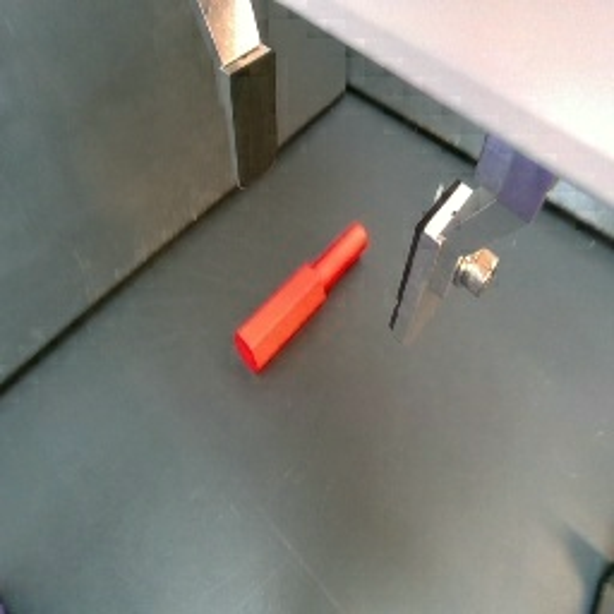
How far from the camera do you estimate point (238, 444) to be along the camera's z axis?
0.197 metres

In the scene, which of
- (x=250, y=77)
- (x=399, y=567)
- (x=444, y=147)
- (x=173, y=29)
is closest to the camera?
(x=250, y=77)

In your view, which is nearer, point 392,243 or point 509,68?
point 509,68

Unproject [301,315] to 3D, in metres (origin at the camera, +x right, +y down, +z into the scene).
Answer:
(0.001, 0.002, 0.220)

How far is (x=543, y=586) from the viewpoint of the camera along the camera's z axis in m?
0.167

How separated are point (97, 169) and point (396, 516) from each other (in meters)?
0.227

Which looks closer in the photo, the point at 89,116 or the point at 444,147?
the point at 89,116

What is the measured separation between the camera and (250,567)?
0.170m

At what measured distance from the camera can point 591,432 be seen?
0.659ft

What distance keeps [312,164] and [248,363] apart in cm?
15.0

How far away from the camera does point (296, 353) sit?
0.223m

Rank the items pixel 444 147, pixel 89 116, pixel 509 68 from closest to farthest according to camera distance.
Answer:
pixel 509 68
pixel 89 116
pixel 444 147

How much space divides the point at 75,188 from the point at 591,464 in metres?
0.309

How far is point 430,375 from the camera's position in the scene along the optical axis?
217 mm

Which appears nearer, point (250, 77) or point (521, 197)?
point (521, 197)

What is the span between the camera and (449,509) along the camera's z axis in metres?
0.182

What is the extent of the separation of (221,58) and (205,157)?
0.527 ft

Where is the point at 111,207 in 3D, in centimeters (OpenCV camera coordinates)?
(-11.8, -4.8, 23.5)

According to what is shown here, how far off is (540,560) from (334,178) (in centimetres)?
22.4

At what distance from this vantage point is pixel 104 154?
0.232 metres

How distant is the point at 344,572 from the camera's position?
170 mm

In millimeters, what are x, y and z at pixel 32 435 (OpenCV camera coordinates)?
(-143, 50, 199)

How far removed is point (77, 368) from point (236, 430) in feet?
0.327
